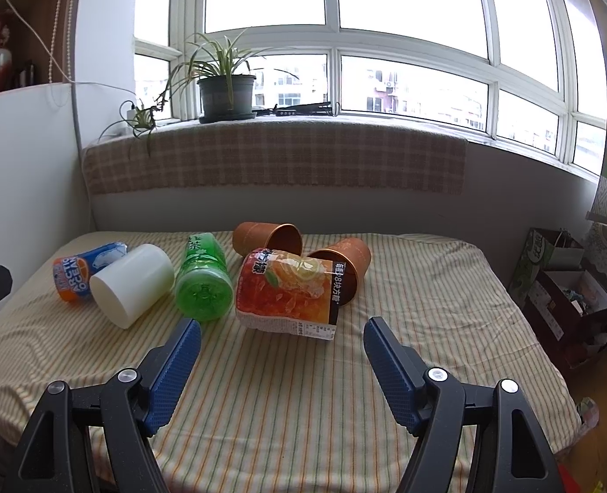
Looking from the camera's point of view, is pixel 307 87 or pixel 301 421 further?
pixel 307 87

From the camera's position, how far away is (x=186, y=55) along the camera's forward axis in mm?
948

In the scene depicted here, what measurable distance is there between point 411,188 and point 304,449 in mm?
514

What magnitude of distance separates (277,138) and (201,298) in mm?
356

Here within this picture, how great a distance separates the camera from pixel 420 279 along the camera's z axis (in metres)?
0.350

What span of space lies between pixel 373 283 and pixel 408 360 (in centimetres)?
27.7

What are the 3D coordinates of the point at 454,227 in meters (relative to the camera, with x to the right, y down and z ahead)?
(0.359, -0.046, 0.568)

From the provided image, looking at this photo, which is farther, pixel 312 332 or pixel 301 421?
pixel 312 332

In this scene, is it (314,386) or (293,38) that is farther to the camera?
(293,38)

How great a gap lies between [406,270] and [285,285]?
21.4 cm

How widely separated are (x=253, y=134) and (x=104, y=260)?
1.170 ft

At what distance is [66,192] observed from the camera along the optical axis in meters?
0.470

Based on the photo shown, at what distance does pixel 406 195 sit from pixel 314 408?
46.9 centimetres

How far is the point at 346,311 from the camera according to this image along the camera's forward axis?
1.002 feet

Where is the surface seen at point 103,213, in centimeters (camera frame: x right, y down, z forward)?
(-52.6, -9.0, 57.2)

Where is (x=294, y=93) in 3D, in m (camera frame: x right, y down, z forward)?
(-0.033, -0.731, 1.145)

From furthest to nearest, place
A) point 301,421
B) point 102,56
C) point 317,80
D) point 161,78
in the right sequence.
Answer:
point 317,80
point 161,78
point 102,56
point 301,421

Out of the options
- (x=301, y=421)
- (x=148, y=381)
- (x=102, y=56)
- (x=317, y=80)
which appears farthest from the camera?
(x=317, y=80)

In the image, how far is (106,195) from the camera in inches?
21.63

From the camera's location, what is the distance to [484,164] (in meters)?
0.497

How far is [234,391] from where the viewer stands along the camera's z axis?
0.209 m

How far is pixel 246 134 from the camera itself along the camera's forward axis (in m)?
0.494

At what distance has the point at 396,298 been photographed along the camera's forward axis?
1.071 feet
